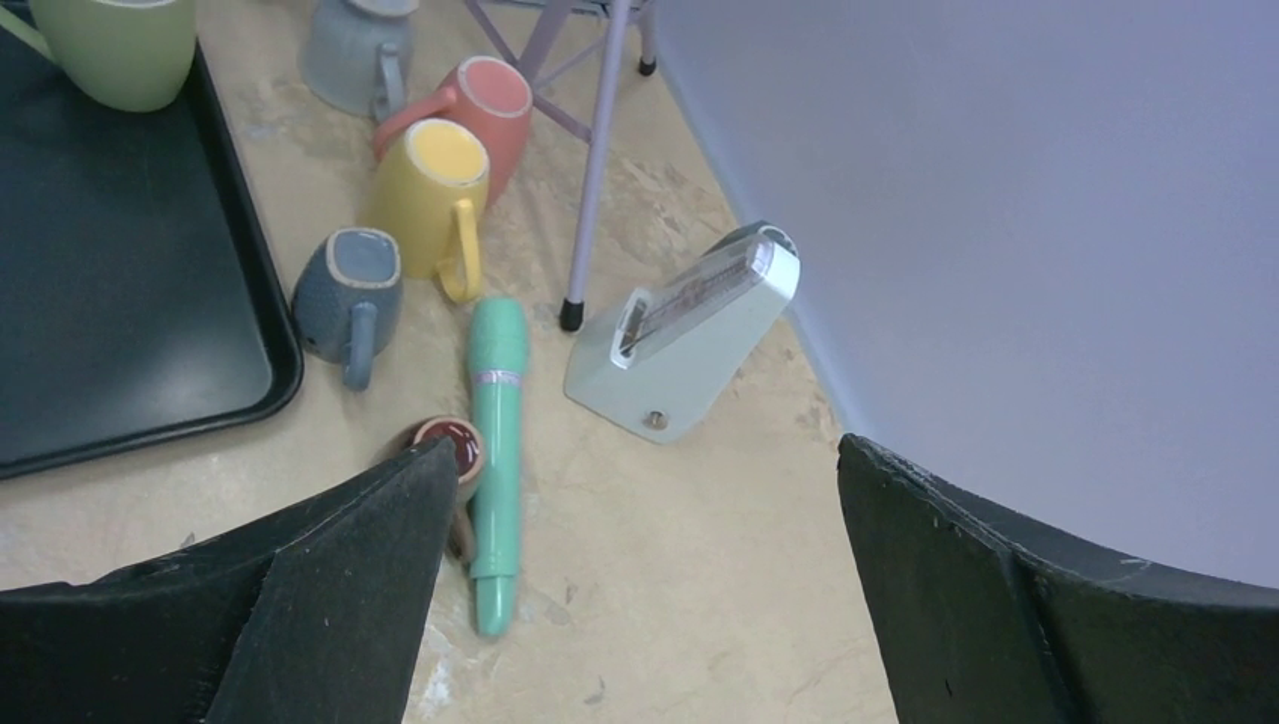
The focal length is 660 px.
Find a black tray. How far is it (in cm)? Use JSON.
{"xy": [148, 343], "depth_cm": 39.2}
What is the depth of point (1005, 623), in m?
0.082
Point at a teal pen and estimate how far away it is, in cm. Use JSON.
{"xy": [499, 331], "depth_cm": 47.3}
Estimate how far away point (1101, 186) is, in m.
0.503
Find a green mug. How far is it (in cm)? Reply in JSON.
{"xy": [118, 44], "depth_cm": 38.5}
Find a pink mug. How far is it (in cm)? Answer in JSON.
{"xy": [481, 97], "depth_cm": 47.1}
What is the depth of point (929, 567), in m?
0.103
